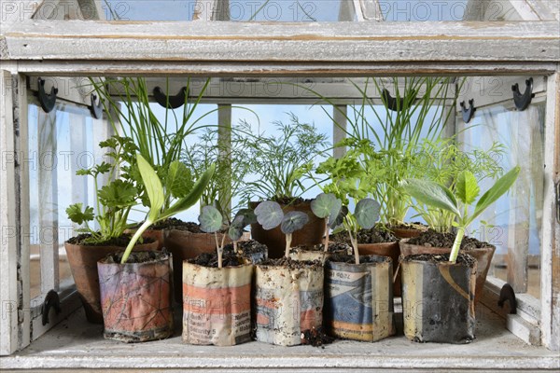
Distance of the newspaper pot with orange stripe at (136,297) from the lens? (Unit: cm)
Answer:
About 77.7 cm.
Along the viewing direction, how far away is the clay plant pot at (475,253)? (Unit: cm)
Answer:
About 83.1 cm.
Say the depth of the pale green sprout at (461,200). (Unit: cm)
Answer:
About 79.0 cm.
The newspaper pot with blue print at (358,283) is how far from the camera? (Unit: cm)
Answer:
About 77.2 cm.
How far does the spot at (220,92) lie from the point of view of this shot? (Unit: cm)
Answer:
About 104.4 cm.
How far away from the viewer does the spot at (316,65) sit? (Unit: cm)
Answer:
About 74.9 cm.
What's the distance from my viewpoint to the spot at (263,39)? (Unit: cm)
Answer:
About 74.2 cm.
